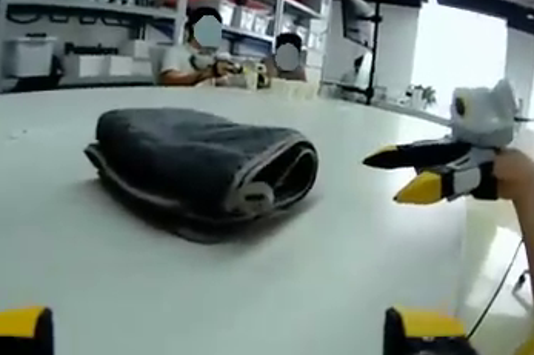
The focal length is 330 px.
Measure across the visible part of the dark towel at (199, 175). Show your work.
Actual size: about 22.4 cm
Endpoints: (87, 153), (304, 196)
Apparent size = sqrt((304 - 87)^2 + (196 - 153)^2) = 221 px
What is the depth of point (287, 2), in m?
3.806
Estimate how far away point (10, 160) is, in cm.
34.4
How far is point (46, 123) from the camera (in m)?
0.541
